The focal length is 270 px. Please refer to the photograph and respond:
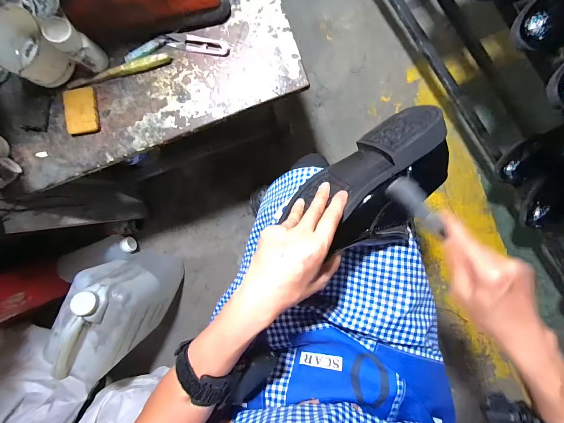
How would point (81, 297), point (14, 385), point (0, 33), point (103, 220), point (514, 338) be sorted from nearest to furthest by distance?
1. point (514, 338)
2. point (0, 33)
3. point (81, 297)
4. point (103, 220)
5. point (14, 385)

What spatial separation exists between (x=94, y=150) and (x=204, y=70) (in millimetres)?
225

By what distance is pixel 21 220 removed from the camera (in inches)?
18.78

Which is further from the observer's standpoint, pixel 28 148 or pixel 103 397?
pixel 103 397

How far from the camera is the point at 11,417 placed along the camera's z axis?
2.422 feet

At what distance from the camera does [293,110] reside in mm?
783

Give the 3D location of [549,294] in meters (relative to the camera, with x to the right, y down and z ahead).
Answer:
(0.826, 0.255, 0.824)

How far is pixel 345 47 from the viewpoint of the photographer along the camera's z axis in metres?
0.779

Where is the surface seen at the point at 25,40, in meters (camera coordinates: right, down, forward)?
(-0.407, -0.272, 0.425)

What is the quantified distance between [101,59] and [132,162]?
0.317 meters

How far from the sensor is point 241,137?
786 millimetres

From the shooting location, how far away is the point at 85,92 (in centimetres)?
43.8

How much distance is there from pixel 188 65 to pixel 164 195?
1.581ft

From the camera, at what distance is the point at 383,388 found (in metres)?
0.327

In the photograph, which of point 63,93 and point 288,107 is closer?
point 63,93

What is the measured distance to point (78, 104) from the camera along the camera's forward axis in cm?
43.5

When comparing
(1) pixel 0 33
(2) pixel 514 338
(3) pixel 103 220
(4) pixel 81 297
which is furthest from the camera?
(3) pixel 103 220

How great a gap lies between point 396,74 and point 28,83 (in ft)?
2.767

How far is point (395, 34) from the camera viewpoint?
77.4 cm

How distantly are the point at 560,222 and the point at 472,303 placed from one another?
0.620 metres

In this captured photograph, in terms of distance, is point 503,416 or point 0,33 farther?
point 0,33

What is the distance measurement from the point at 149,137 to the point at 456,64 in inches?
33.88

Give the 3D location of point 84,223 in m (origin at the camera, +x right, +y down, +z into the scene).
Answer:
(-0.449, 0.026, 0.608)
